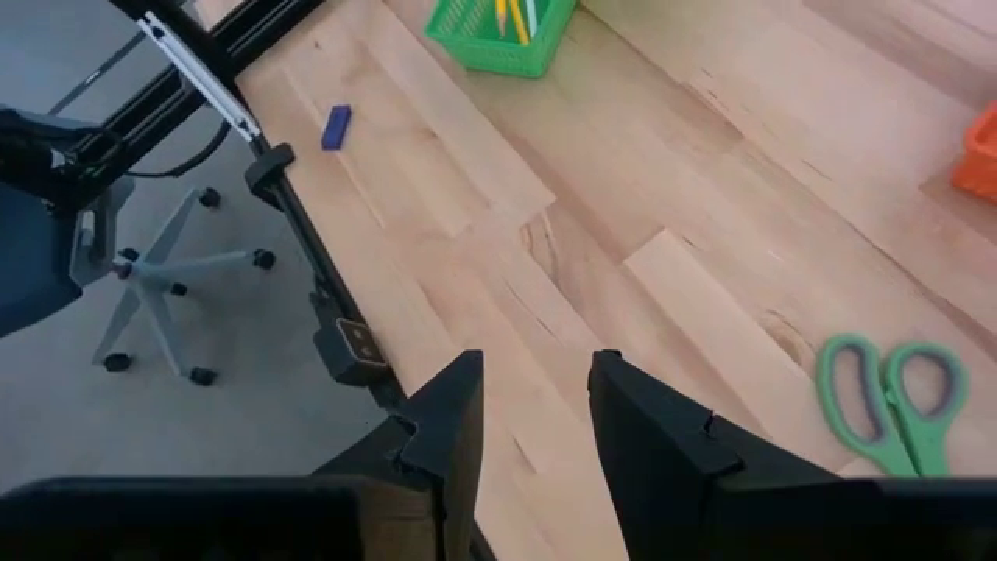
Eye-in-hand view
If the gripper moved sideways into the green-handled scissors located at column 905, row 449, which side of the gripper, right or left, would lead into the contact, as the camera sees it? Right
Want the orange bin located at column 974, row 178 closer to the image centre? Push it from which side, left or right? Right
